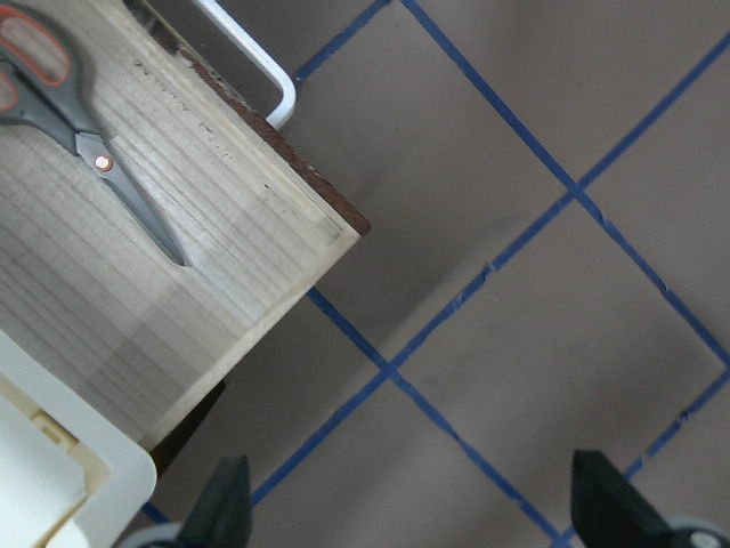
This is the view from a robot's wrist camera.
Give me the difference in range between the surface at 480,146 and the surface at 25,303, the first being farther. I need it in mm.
147

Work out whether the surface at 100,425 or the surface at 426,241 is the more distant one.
surface at 426,241

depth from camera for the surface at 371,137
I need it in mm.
471

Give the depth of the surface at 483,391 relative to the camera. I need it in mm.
492

